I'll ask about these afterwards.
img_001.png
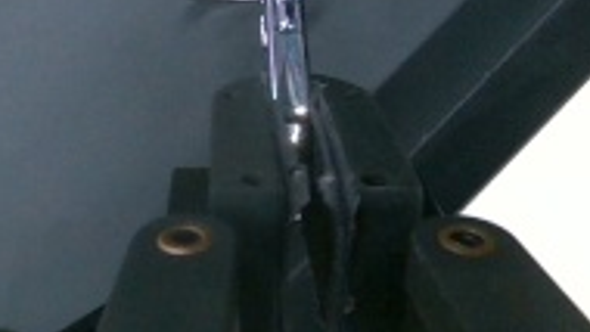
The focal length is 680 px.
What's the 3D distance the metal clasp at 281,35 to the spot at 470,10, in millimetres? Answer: 68
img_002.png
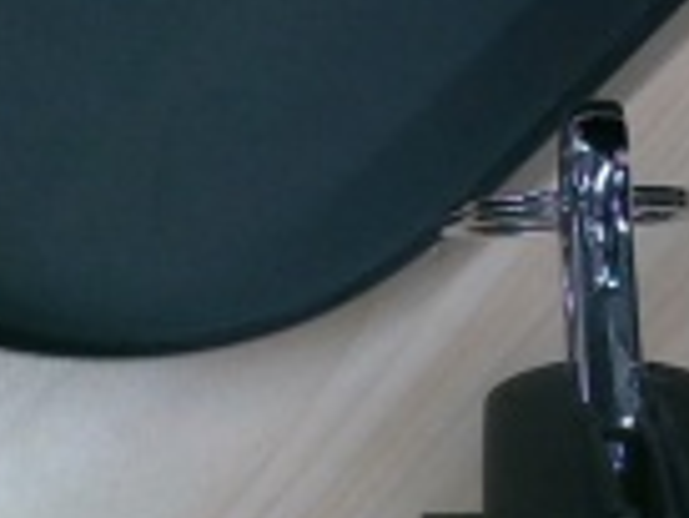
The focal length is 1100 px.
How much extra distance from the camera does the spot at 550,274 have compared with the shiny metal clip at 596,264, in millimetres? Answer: 108
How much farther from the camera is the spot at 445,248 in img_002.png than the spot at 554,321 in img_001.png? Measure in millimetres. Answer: 137
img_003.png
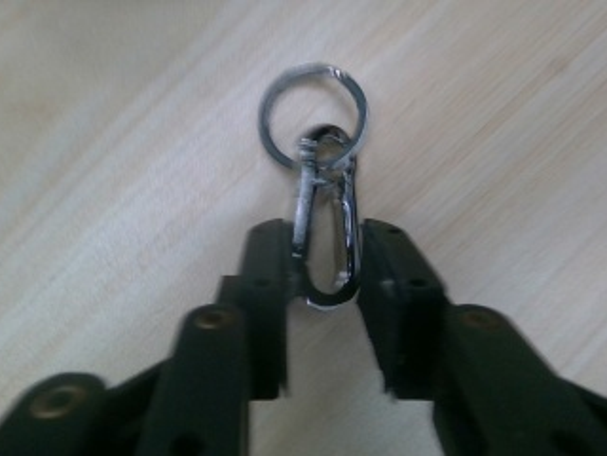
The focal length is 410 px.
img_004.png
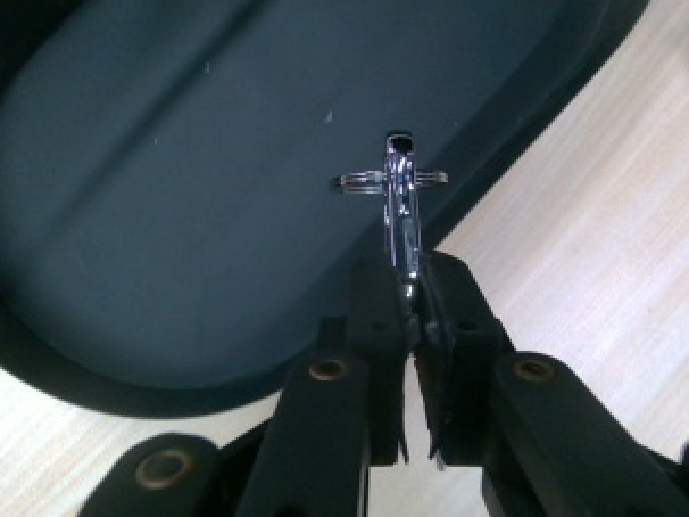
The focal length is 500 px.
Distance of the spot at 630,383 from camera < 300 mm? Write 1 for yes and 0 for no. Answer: 1
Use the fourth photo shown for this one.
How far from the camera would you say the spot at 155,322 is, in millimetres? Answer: 186
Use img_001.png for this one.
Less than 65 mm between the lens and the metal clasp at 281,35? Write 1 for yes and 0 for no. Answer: 0
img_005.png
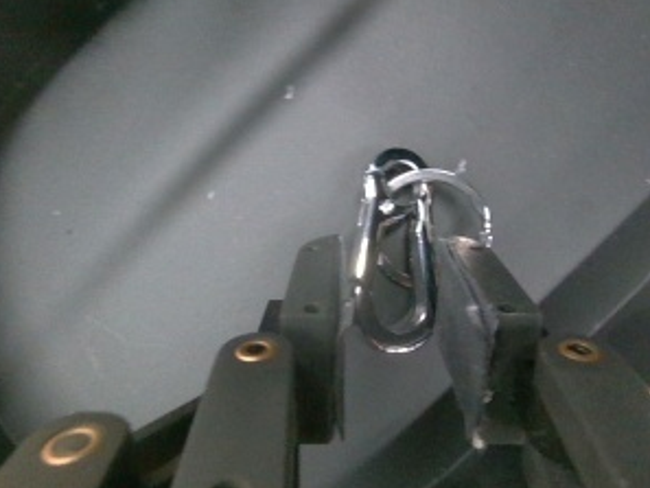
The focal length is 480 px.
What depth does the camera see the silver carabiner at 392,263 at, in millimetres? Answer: 101
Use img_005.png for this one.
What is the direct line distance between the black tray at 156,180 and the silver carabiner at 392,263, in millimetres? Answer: 65
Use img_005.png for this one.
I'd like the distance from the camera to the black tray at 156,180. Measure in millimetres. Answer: 123
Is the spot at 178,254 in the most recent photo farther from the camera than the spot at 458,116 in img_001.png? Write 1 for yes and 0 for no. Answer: 0
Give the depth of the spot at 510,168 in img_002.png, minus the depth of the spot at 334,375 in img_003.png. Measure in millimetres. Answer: 83
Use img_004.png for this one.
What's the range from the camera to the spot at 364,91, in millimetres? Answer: 190
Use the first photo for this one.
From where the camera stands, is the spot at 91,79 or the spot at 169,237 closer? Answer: spot at 169,237
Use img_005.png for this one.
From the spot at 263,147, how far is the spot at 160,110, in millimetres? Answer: 28
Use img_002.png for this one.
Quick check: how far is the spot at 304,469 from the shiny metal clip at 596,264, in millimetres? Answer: 115
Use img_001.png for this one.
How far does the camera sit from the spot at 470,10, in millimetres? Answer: 148
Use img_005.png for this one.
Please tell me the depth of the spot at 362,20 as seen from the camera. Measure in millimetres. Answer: 122
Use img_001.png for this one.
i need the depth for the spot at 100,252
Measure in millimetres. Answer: 141
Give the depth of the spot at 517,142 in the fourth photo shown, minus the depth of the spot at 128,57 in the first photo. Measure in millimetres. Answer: 64
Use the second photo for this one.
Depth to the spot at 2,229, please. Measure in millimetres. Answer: 199
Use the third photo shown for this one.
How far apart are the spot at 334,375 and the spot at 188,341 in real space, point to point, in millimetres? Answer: 65
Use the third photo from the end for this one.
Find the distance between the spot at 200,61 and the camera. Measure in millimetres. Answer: 115
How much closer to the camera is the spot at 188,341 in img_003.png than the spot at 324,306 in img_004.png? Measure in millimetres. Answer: 129
